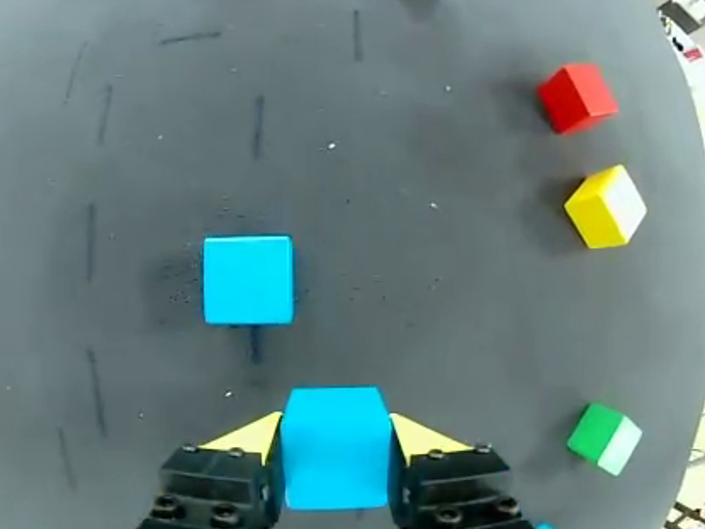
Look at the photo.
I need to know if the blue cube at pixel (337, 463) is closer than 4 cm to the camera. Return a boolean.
false
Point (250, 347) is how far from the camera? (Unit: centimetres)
15 cm
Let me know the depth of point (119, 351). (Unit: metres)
0.14 m
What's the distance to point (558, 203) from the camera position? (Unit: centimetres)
17 cm
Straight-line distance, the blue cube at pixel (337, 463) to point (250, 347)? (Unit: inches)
3 in
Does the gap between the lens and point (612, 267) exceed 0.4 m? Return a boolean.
false
